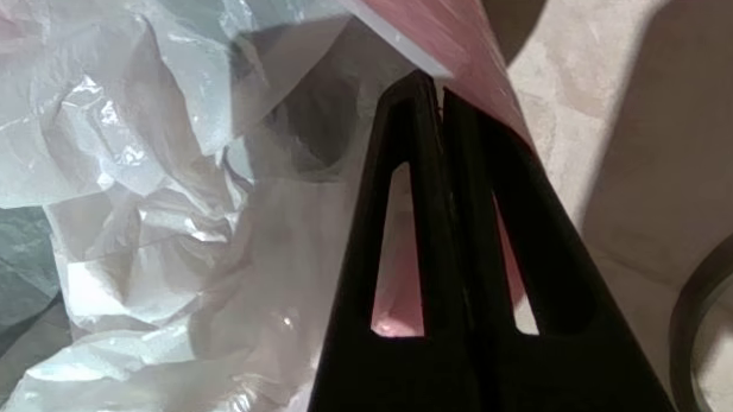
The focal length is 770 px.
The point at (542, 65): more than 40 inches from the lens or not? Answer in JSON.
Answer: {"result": false}
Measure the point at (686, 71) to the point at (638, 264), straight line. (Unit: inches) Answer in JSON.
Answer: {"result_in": 4.9}
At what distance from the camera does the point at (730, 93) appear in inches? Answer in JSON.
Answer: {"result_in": 14.6}
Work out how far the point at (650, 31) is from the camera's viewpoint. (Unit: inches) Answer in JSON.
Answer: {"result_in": 14.4}
